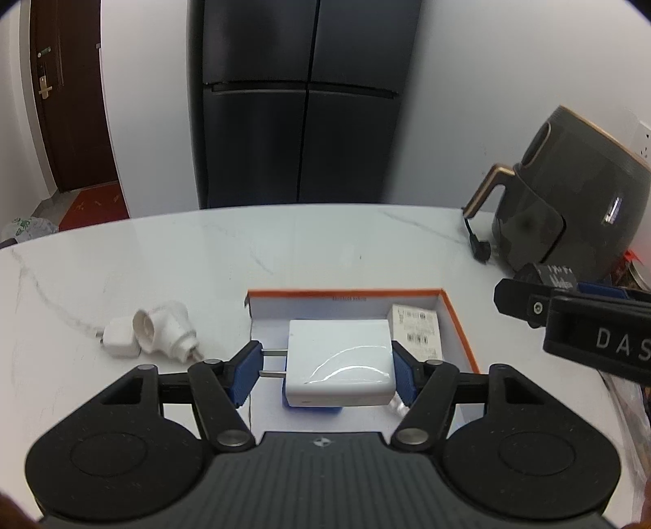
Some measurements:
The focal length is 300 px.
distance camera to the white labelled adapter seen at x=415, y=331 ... 0.333 meters
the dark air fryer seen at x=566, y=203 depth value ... 0.338 meters
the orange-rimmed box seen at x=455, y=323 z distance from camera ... 0.329 meters
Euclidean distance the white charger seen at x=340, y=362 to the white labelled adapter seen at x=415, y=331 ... 0.227 meters
